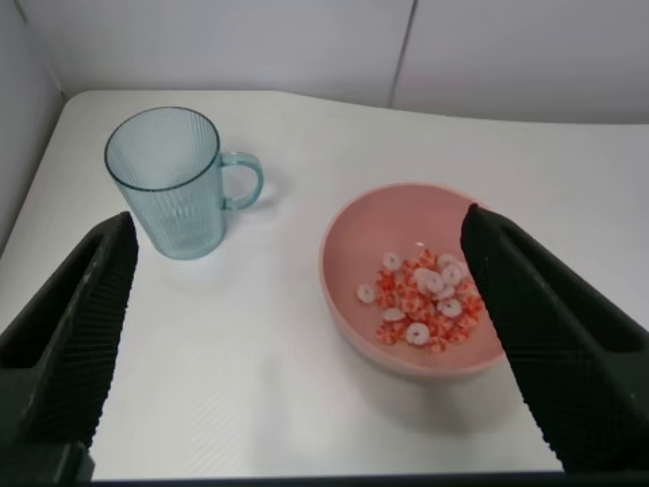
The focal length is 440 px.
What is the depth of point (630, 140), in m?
0.458
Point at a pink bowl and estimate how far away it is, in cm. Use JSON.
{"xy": [400, 215], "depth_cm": 36.0}
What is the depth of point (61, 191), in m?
0.443
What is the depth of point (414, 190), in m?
0.345
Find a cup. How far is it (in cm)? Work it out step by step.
Location: (166, 161)
Endpoints: (117, 127), (225, 220)
Apparent span = √((225 − 117)² + (220 − 127)²) = 143 px
Real span ≈ 11.2 cm
Depth = focal length × real span ÷ apparent span = 440 × 11.2 ÷ 143 = 34.5 cm
